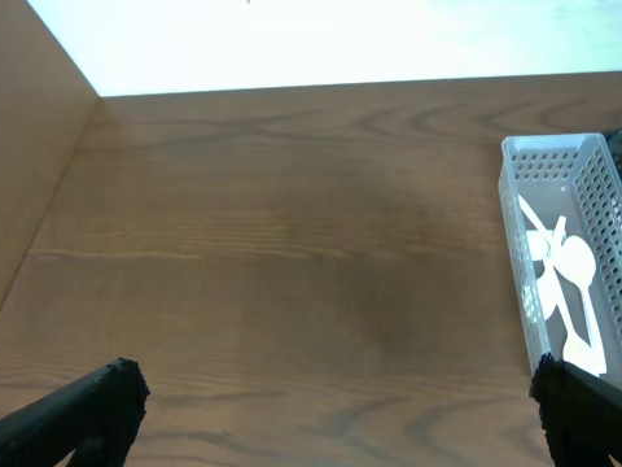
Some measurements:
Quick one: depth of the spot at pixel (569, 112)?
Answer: 64.9 cm
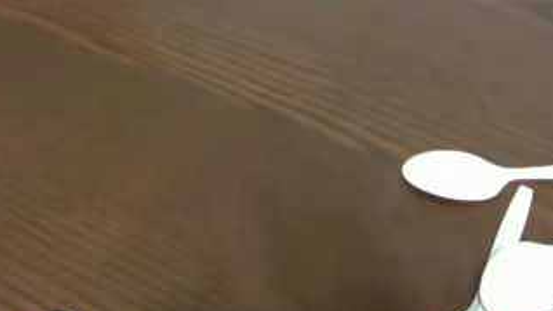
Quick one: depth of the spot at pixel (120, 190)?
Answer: 30.3 cm
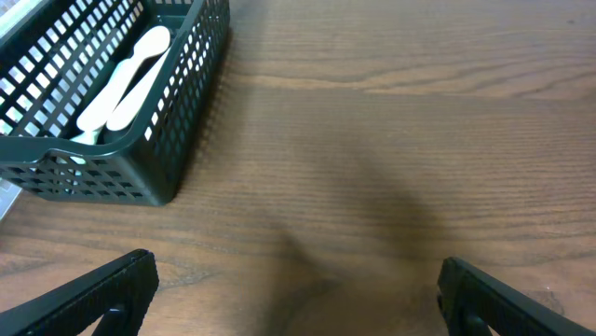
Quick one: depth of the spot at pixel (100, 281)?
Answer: 7.6 cm
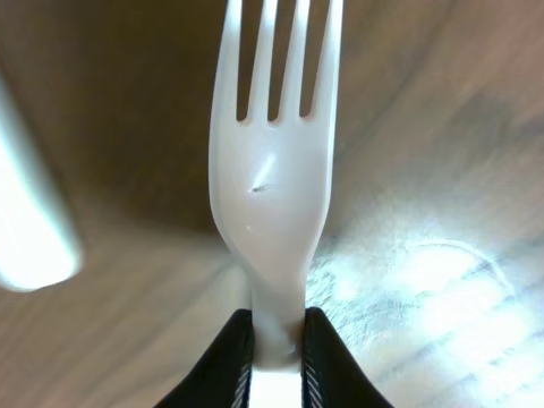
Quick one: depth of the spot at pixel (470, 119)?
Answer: 9.9 cm
